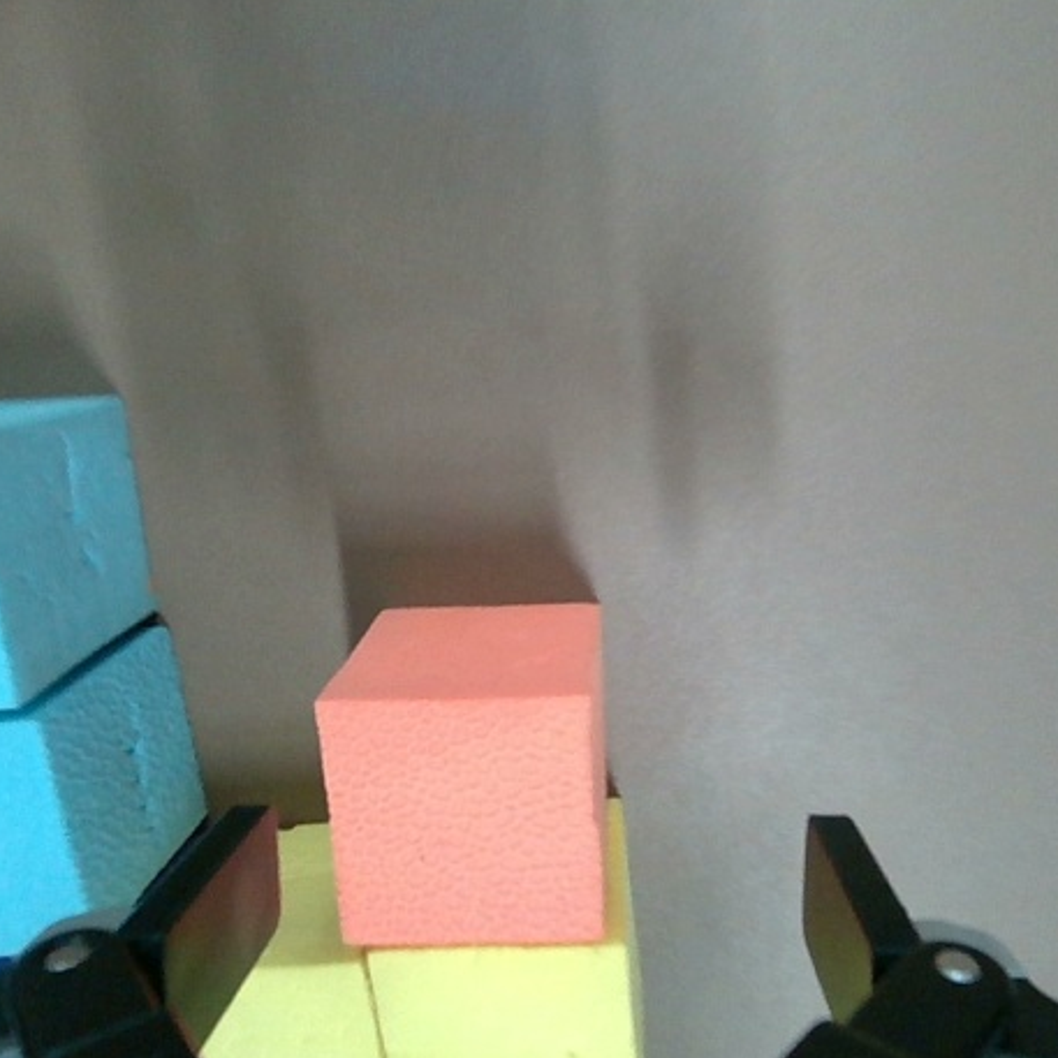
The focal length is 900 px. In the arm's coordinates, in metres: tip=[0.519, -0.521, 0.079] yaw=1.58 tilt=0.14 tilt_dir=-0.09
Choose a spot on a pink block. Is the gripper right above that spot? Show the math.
Pink block: at (461, 718)
Spot straight below the gripper: (550, 807)
Offset right in the image ~ -0.017 m
Offset up in the image ~ 0.020 m
Image right, in the arm's axes = (cos(yaw), sin(yaw)) = (cos(1.58), sin(1.58)) = (-0.009, 1.000)
Image up, in the arm's axes = (-sin(yaw), cos(yaw)) = (-1.000, -0.009)
Move = offset right * image right + offset up * image up = -0.017 * (-0.009, 1.000) + 0.020 * (-1.000, -0.009) = (-0.020, -0.017) m
New position = tip + move = (0.519, -0.521) + (-0.020, -0.017) = (0.499, -0.538) m
Length of the move = sqrt((-0.020)**2 + (-0.017)**2) = 0.026 m
Lined up (within 0.02 m)? 0.026 >= 0.02, so no
